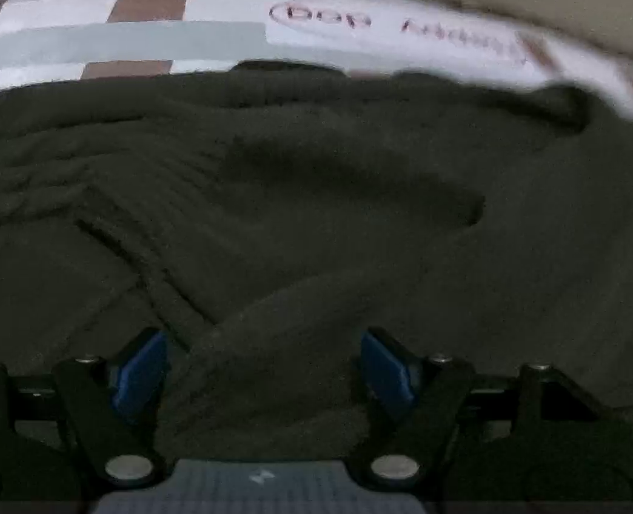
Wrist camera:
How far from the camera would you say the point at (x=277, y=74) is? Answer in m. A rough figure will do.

around 0.30 metres

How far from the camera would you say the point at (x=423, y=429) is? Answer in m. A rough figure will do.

around 0.08 metres

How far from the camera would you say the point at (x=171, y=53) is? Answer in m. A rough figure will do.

around 0.33 metres

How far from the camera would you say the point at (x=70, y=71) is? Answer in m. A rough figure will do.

around 0.30 metres

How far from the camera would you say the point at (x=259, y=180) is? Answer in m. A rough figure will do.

around 0.25 metres

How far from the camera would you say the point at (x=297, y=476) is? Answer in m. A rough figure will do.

around 0.06 metres

